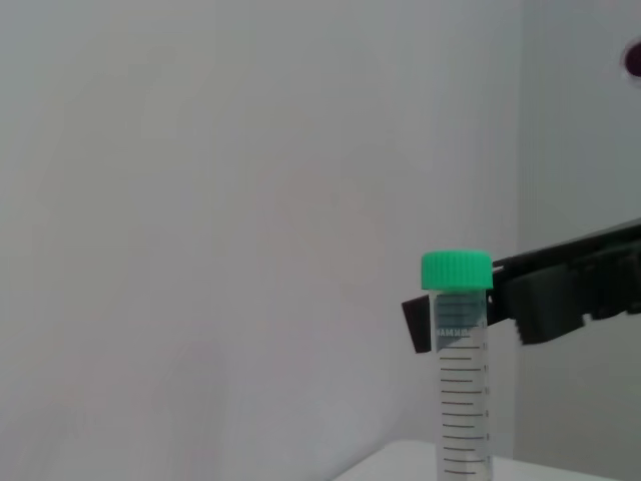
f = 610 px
What's the z-distance of the spot at pixel (333, 403) from the camera? Answer: 53.3 cm.
Compute the depth difference, the spot at pixel (247, 263) minus the spot at pixel (137, 390). Answer: 6.8 cm.
I want the one farther from the camera, the spot at pixel (254, 279) or the spot at pixel (409, 457). Answer: The spot at pixel (409, 457).
